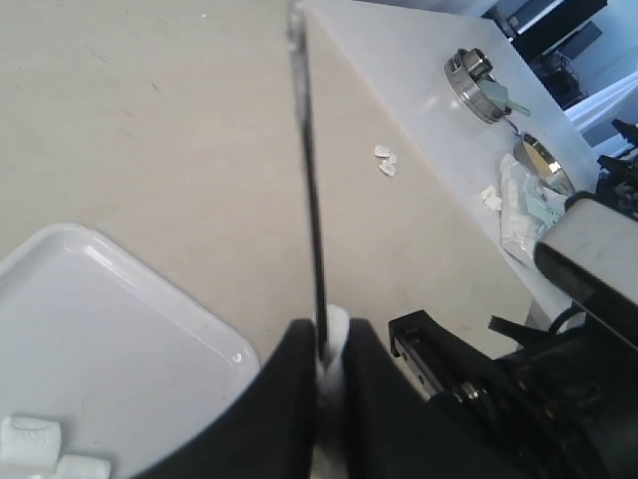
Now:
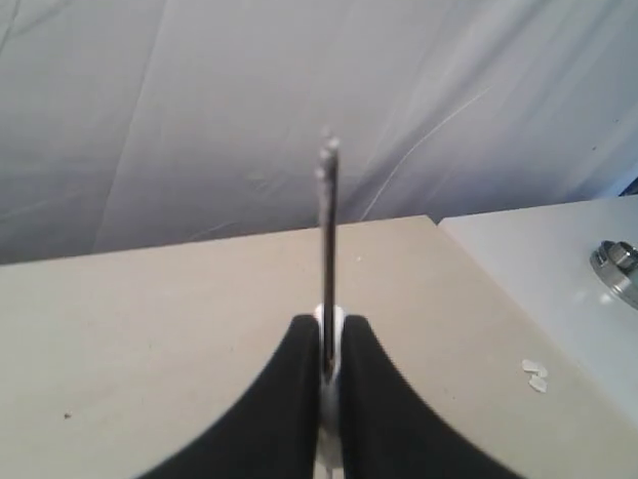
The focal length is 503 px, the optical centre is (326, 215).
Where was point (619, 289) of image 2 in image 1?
[466, 96]
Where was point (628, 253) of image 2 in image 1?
[480, 60]
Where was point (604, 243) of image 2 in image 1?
[459, 51]
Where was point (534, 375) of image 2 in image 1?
[385, 160]
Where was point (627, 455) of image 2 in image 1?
[457, 234]
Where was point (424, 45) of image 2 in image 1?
out of view
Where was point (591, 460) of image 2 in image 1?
[427, 235]
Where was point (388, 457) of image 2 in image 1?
on the gripper
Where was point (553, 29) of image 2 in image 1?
out of view
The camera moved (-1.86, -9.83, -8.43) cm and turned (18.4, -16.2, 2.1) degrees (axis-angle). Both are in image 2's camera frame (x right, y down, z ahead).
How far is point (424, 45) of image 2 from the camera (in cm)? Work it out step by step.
In image 1: out of view, so can't triangulate
Estimated depth ≈ 83.7 cm
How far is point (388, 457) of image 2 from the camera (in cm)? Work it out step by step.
In image 1: it moves with the camera, so can't triangulate
Estimated depth ≈ 6.4 cm
